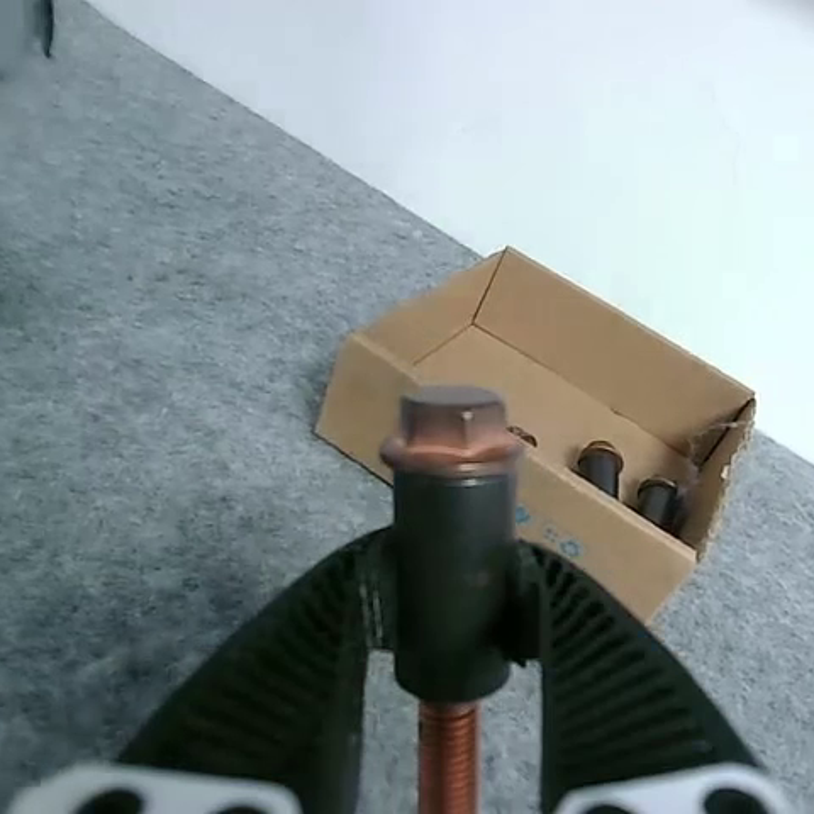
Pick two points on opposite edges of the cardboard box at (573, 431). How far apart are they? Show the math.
Actual size ~ 15.3 cm
Edge pixels: (375, 324), (719, 511)
Size in pixels = sqrt((719 - 375)**2 + (511 - 324)**2) = 392 px
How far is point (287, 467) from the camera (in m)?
0.291
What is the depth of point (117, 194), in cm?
39.8
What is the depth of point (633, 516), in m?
0.263
